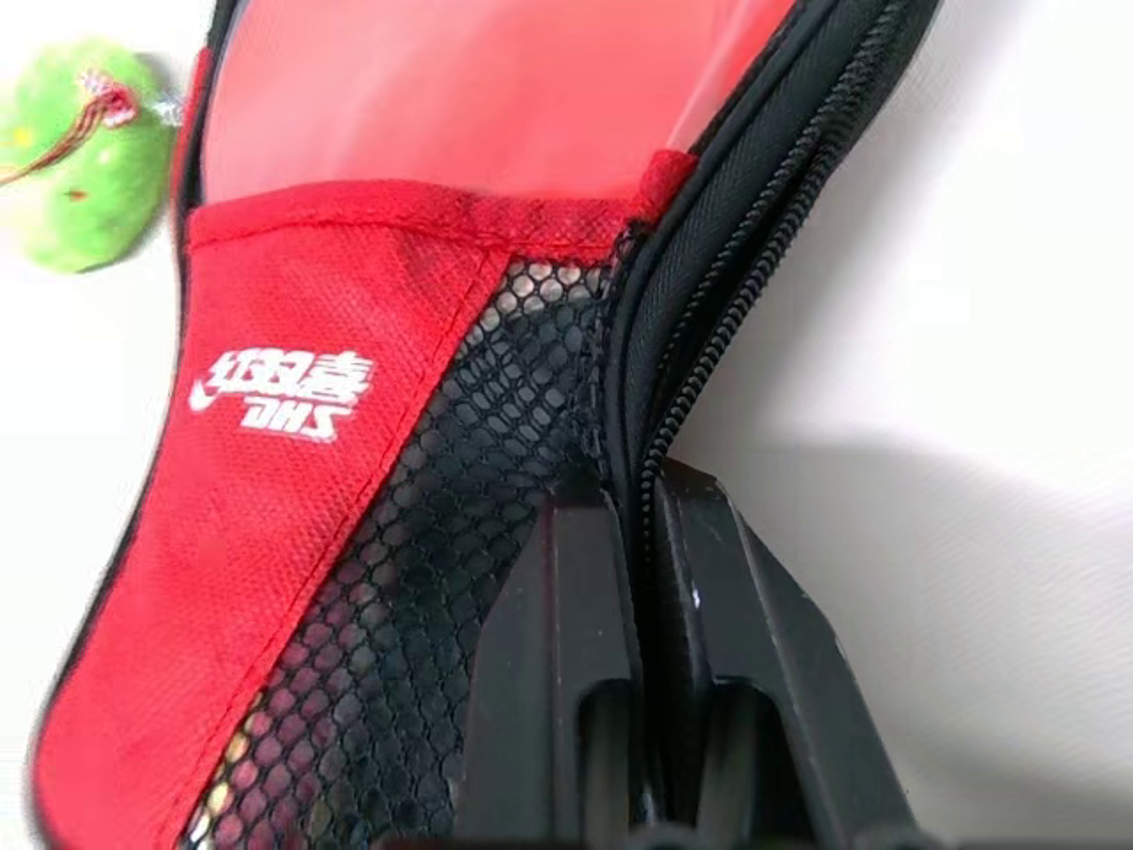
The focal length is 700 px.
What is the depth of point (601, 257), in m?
0.10
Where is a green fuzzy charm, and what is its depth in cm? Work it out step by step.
Position in the image: (84, 146)
Edges: (86, 41), (86, 268)
Span in the image = 268 − 41 = 227 px
Real span ≈ 7.1 cm
Distance = focal length × real span ÷ span in the image = 700 × 7.1 ÷ 227 = 21.9 cm
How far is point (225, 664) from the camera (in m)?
0.11
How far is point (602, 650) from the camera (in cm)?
6.2
